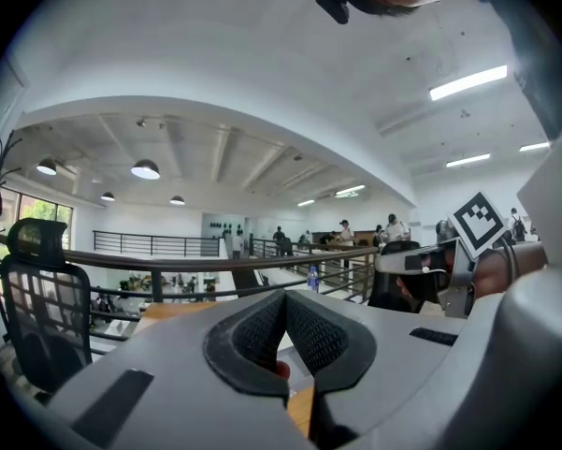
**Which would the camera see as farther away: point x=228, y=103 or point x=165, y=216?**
point x=165, y=216

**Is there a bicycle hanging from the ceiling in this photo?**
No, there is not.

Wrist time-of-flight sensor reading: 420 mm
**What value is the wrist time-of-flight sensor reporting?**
The wrist time-of-flight sensor is reporting 420 mm.

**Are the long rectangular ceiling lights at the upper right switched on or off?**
Switched on.

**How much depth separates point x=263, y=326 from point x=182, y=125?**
2.50 metres

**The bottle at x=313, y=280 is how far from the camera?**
0.81 metres

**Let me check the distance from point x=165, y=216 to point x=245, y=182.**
3.62 metres

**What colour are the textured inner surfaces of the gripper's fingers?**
Black.

